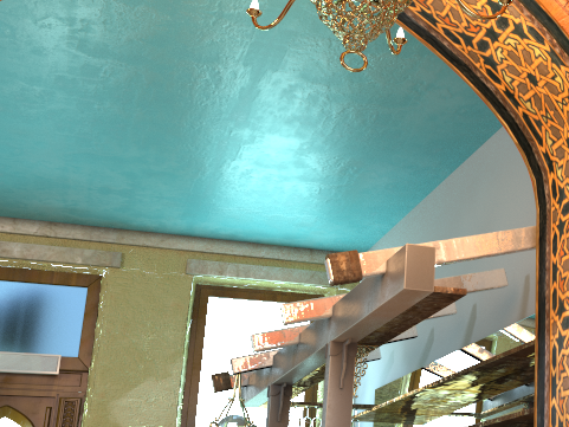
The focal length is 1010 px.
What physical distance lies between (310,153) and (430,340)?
7.00 ft

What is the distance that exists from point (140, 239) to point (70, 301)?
38.7 inches

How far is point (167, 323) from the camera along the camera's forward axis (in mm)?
12271

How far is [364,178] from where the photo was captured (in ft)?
33.2

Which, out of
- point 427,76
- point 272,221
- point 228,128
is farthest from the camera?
point 272,221

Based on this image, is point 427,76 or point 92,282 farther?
point 92,282

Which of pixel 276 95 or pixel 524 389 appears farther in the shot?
pixel 276 95

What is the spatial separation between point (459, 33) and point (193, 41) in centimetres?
235

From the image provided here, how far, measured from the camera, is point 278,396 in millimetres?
9118

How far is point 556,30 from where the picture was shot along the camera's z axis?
5.29 metres

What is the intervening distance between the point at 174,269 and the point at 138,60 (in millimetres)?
4736

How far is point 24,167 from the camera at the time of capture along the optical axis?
10578mm

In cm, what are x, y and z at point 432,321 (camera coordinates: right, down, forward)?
(142, 105, 978)

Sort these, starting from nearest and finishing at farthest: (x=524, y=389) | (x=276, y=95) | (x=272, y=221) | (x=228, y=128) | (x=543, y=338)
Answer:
(x=543, y=338), (x=524, y=389), (x=276, y=95), (x=228, y=128), (x=272, y=221)

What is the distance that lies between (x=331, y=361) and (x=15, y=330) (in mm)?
5964

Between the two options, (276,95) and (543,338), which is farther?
(276,95)

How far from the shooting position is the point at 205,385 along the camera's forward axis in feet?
40.2

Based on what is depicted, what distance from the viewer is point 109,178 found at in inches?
421

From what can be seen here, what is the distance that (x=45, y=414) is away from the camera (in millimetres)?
12001

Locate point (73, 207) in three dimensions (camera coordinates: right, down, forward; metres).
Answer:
(-2.12, -0.05, 11.72)

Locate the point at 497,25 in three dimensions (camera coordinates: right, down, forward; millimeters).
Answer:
(1166, -1073, 5661)

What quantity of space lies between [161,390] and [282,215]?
240 centimetres

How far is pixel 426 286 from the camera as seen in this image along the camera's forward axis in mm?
5553
